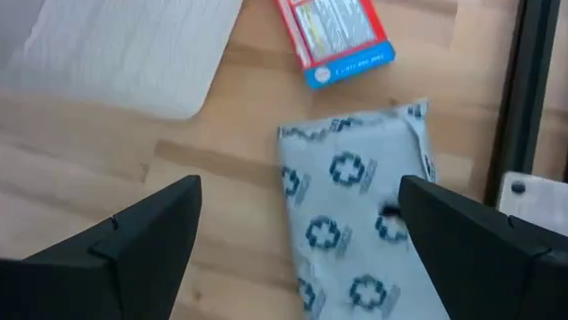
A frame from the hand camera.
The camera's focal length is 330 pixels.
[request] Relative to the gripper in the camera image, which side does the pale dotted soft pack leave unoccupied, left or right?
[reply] Left
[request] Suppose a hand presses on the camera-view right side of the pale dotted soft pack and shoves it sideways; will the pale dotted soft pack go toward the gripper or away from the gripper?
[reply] Toward the gripper
